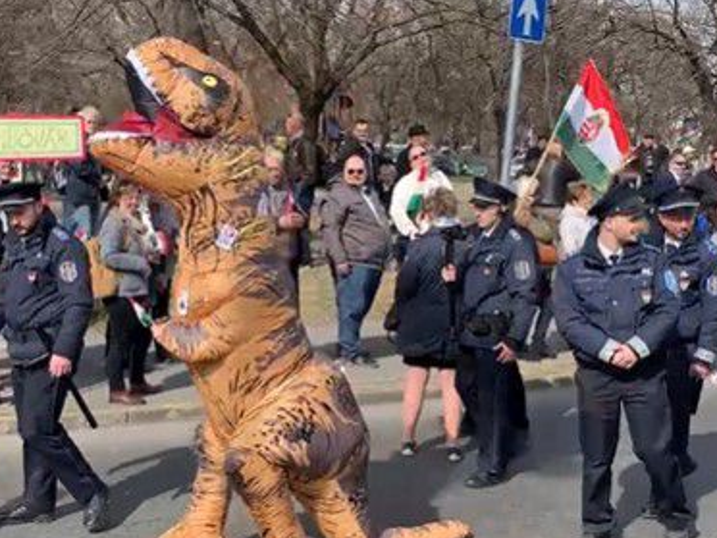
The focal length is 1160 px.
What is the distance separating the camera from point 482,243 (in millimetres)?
6894

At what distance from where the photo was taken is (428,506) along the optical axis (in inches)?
254

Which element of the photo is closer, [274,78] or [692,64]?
[274,78]

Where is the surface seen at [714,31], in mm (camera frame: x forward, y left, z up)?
(20958, -6357, 4239)

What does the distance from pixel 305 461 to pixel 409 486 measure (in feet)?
6.40

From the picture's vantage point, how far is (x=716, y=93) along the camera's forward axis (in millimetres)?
20597

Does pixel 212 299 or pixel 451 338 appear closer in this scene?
pixel 212 299

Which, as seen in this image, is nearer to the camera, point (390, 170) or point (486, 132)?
point (390, 170)

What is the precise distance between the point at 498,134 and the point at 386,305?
12.1 meters

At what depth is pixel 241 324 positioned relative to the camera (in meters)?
4.95

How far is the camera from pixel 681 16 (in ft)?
70.4

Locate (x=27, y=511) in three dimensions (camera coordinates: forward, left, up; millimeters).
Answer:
(5982, 1722, -1265)

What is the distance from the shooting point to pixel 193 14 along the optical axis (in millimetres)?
10537

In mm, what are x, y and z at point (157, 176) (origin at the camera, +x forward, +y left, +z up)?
(4939, 861, 395)

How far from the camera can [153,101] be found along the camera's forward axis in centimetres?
495

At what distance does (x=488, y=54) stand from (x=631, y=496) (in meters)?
19.7

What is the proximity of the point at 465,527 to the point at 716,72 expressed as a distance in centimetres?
1691

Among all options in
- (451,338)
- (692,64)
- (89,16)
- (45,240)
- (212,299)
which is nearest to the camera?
(212,299)

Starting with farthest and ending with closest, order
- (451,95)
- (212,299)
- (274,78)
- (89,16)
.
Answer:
(451,95) > (274,78) > (89,16) > (212,299)

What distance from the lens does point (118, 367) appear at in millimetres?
8248

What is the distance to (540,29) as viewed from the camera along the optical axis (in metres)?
8.74

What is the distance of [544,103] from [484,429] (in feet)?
76.6

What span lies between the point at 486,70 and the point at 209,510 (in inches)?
1019
